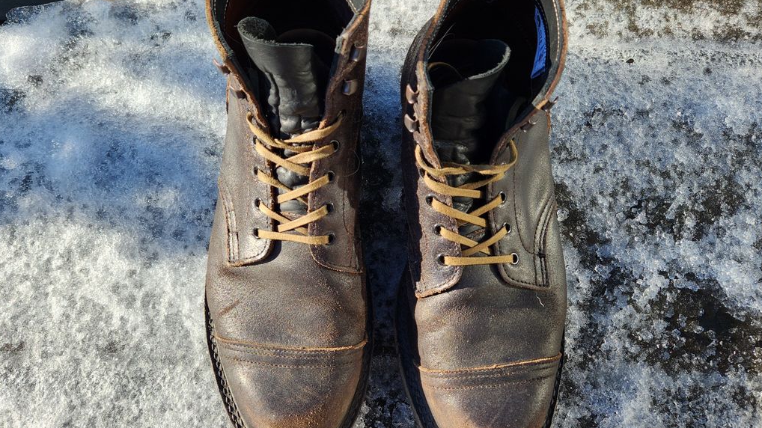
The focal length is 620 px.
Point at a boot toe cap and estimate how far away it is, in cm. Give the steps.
Position in the image: (292, 395)
Endpoints: (227, 386), (355, 404)
Apparent size = √((355 - 227)² + (404 - 386)²) = 129 px
Actual size ≈ 8.1 cm
Distance from the camera = focal length × actual size / apparent size = 620 × 8.1 / 129 = 38.9 cm
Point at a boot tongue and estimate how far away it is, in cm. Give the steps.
Position in the image: (287, 83)
Endpoints: (268, 22), (302, 212)
Apparent size = √((302 - 268)² + (212 - 22)²) = 193 px
Actual size ≈ 11.8 cm
Distance from the camera = focal length × actual size / apparent size = 620 × 11.8 / 193 = 37.9 cm
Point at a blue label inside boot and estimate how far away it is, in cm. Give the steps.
Position in the image: (540, 44)
Endpoints: (539, 7), (539, 74)
Apparent size = 74 - 7 = 67 px
Actual size ≈ 4.1 cm
Distance from the camera = focal length × actual size / apparent size = 620 × 4.1 / 67 = 37.9 cm
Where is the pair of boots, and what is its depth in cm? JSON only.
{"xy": [448, 200], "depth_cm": 40.0}
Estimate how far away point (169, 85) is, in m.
0.536
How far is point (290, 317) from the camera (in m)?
0.392
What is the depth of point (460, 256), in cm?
39.6
